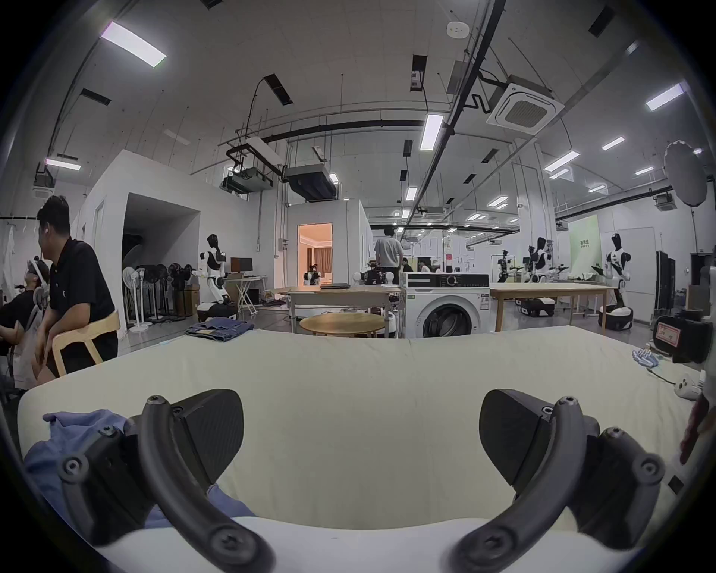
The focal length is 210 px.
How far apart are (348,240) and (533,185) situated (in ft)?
20.391

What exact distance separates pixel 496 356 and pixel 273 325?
11.123ft

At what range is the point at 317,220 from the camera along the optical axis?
631.0 centimetres

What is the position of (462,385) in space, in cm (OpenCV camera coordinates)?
(26.3, 24.6, 45.6)

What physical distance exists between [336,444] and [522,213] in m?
7.583

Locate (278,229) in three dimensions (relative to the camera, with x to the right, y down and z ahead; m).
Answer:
(-2.357, -1.720, 5.884)

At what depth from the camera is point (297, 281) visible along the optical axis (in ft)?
21.275

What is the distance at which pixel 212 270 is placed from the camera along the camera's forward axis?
3.068 m

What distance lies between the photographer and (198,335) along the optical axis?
73.0 cm

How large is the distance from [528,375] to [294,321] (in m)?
1.621

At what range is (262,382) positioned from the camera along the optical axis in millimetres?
471

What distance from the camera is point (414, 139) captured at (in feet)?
18.564

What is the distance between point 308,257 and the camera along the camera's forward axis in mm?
6854

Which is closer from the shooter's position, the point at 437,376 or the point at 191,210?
the point at 437,376

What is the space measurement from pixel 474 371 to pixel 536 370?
199 mm

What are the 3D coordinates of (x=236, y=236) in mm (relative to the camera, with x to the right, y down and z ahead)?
(-3331, -1383, 5117)

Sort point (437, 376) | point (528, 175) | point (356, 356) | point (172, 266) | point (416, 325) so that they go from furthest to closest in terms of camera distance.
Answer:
1. point (528, 175)
2. point (172, 266)
3. point (416, 325)
4. point (356, 356)
5. point (437, 376)

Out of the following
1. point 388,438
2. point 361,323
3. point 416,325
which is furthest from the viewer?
point 361,323

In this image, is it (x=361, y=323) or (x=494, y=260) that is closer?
(x=361, y=323)

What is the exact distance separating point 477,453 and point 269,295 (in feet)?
4.759

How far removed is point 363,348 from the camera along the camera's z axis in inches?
30.70

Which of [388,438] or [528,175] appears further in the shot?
[528,175]

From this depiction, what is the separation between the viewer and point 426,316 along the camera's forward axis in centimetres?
131.2
